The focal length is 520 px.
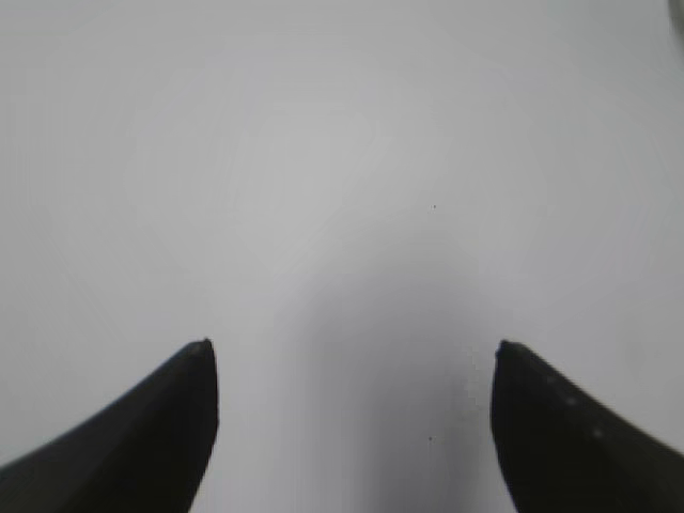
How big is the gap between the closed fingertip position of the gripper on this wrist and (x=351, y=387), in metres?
0.209

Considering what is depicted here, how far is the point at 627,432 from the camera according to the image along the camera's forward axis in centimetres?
8.2

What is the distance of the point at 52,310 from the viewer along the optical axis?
33.0cm

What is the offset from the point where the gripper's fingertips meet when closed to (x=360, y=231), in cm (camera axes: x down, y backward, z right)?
(-3.9, -20.7, 0.7)

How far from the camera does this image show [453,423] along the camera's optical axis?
1.040ft

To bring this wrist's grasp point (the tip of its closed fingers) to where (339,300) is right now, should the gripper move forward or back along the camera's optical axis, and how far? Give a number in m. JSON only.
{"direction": "forward", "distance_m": 0.204}

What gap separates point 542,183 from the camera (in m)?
0.324

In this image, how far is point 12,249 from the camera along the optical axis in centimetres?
33.3

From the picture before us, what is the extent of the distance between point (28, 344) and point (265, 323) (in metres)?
0.148

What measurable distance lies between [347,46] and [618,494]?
309 millimetres

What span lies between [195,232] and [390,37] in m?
0.174

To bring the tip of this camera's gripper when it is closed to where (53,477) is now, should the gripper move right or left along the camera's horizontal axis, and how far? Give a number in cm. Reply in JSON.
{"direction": "left", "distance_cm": 4.0}

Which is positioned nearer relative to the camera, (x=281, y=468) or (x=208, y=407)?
(x=208, y=407)

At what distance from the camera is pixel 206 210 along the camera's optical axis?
1.085 feet

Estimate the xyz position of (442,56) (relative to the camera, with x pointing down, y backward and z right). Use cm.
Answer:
(-11.7, -33.1, 6.1)

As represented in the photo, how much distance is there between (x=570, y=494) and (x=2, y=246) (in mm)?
356

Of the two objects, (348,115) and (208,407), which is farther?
(348,115)

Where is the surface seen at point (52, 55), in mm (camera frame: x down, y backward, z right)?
(-119, -338, -187)

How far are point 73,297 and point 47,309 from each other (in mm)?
17

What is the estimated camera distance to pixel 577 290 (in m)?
0.317

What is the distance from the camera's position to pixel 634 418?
1.023 feet

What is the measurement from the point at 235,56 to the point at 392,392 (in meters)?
0.232

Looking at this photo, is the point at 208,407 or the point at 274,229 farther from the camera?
the point at 274,229

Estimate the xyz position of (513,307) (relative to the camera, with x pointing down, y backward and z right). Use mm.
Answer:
(40, -319, 102)

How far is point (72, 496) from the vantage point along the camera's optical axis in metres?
0.063
